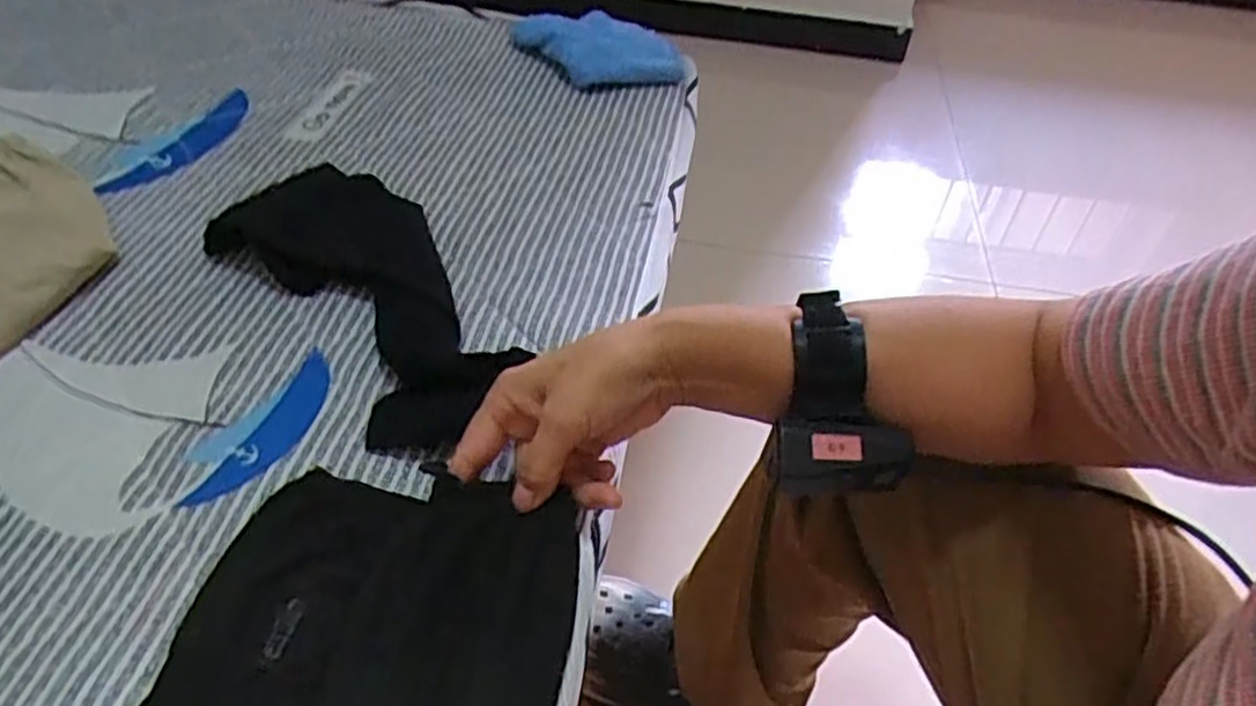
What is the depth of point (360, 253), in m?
0.480
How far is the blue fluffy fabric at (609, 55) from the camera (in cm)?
75.5
